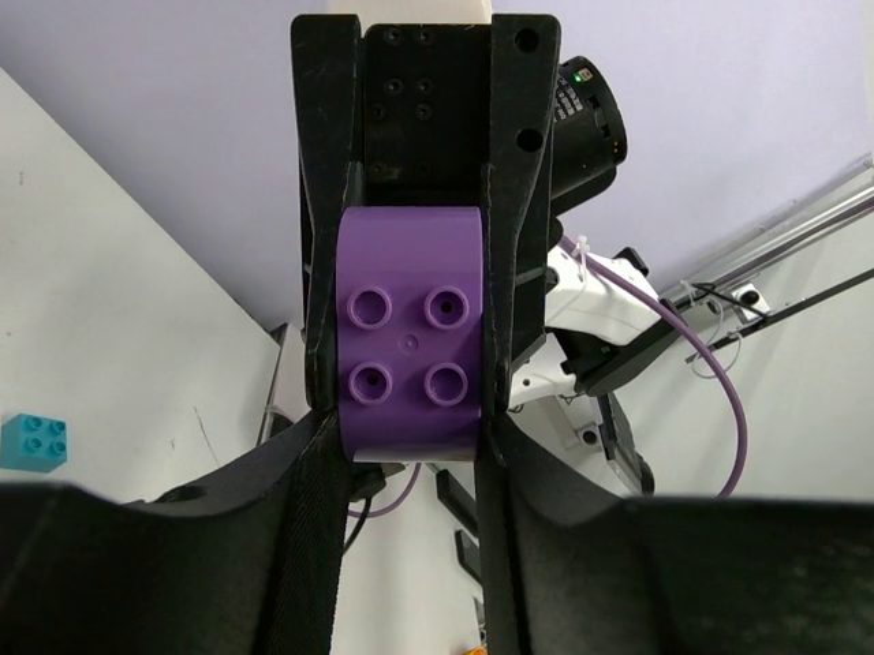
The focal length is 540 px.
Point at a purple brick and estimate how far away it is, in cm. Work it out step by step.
Position in the image: (410, 329)
Endpoints: (409, 206), (409, 459)
Size in pixels = 459 - 206 = 253 px
True size ≈ 5.7 cm
Distance from the camera = focal length * true size / size in pixels = 540 * 5.7 / 253 = 12.2 cm
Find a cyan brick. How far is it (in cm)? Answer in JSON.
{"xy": [33, 441], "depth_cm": 35.4}
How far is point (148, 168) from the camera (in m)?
0.64
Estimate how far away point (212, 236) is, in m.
0.70
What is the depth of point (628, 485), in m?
0.79
